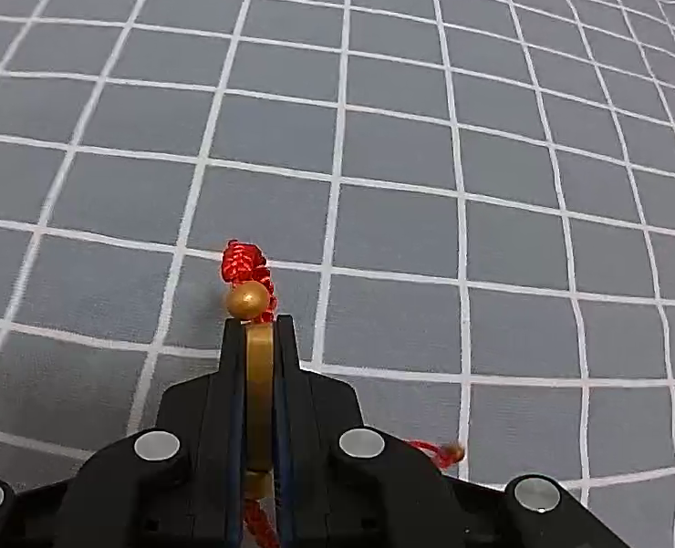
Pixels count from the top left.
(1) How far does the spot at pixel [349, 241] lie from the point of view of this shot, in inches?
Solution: ~7.8 in
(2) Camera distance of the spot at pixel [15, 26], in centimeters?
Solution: ~21.1 cm
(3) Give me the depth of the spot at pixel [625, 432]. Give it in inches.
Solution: ~7.4 in
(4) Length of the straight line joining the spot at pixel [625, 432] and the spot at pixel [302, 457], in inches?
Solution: ~6.5 in
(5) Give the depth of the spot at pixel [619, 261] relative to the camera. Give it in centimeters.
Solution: ~22.3 cm
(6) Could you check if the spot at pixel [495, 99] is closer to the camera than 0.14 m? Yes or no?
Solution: no
